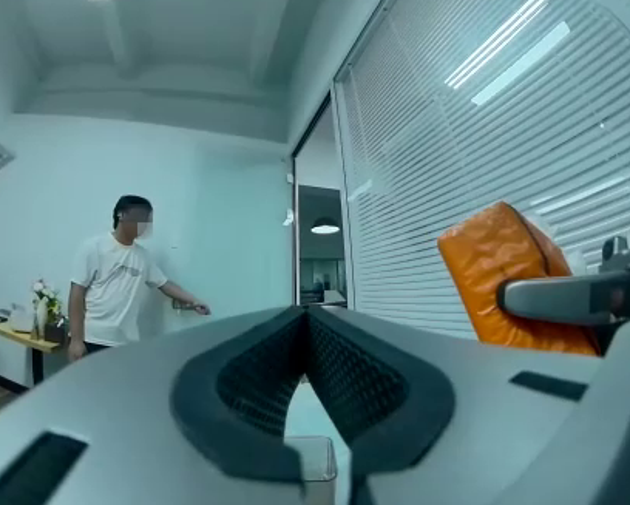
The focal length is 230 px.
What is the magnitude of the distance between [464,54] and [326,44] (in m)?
1.355

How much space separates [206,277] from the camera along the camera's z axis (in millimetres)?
1695

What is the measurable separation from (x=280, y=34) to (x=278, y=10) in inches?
14.39

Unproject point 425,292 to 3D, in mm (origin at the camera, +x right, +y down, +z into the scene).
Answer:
(337, 132, 699)

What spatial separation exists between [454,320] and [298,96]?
7.295 ft

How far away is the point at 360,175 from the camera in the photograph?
100.7cm

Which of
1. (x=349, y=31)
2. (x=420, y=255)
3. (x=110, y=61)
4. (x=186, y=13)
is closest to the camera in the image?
(x=420, y=255)

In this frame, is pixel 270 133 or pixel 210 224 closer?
pixel 210 224

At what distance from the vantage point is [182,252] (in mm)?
1654

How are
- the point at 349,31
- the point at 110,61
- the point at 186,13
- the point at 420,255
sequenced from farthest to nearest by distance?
the point at 110,61 > the point at 186,13 > the point at 349,31 > the point at 420,255

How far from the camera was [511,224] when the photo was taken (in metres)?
0.144

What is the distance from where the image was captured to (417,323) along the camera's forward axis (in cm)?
72.2

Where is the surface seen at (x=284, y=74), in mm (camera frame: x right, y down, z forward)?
(-356, -2122, 2258)

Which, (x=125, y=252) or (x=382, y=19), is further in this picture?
(x=125, y=252)

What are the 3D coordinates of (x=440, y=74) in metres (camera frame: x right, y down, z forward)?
(0.422, -0.547, 0.558)

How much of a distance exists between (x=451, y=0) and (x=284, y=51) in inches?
86.83

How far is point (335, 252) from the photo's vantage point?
13.715 ft

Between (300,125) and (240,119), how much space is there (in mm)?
799

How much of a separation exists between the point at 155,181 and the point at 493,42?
2200 millimetres

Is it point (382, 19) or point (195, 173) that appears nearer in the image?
point (382, 19)

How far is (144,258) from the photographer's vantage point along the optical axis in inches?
51.63

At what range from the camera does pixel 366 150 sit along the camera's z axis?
0.966 meters

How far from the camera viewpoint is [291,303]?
1.859 metres
